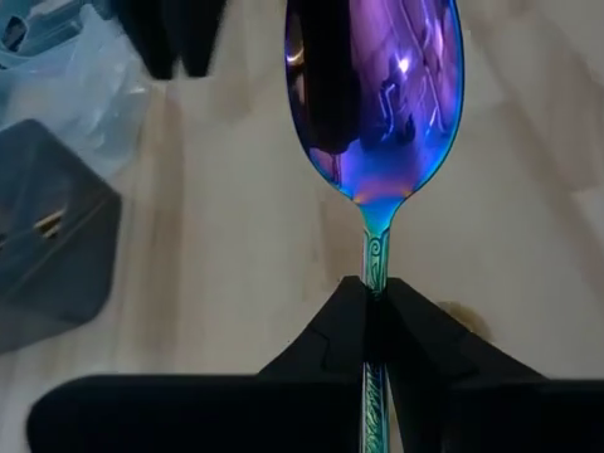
<question>need distance the spot at pixel column 74, row 82 to the spot at pixel column 316, row 152
(Unit: centimetres) Leave out the unit.</question>
<answer>34.0</answer>
<question>What is the distance between the camera and the spot at pixel column 593, row 105, in centimetres? Leave out the unit.</question>
<answer>22.3</answer>
<question>How far away from the viewer does the spot at pixel column 592, row 258 sit, in centimetres? Leave out the unit.</question>
<answer>18.7</answer>
<question>distance from camera to the spot at pixel column 203, row 38, in centimetres? Leave out the unit.</question>
<answer>15.5</answer>
<question>What's the camera depth reading for the spot at pixel column 74, row 82, in centimetres? Leave out the unit.</question>
<answer>36.3</answer>
<question>dist the spot at pixel column 593, row 105 to the spot at pixel column 84, row 29, in centimetres? Leave out the unit.</question>
<answer>40.4</answer>
<question>What is the distance between the spot at pixel column 87, row 18 and the spot at pixel column 203, row 38, measured point to point, in centimetres? Leave out the unit.</question>
<answer>29.8</answer>
